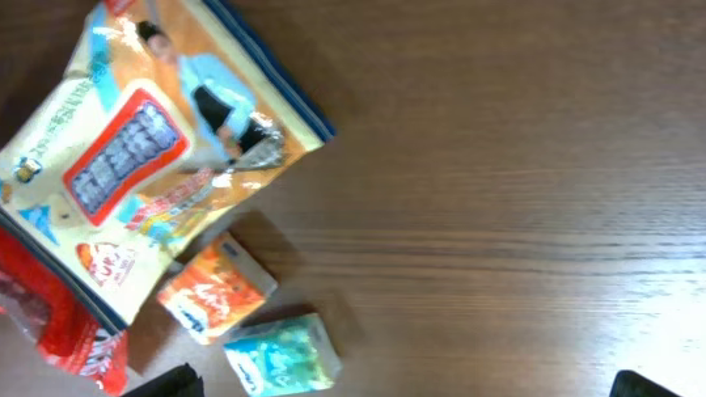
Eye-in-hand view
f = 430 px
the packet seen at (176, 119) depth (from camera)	24.8 cm
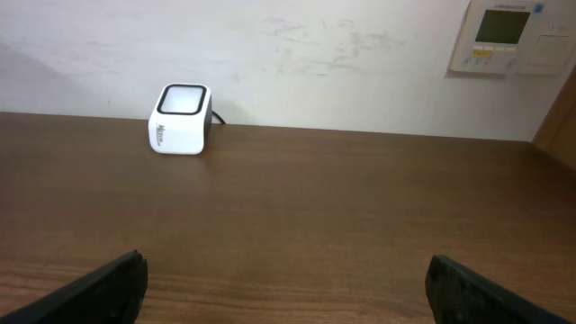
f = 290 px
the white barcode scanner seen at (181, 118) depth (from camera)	47.7 cm
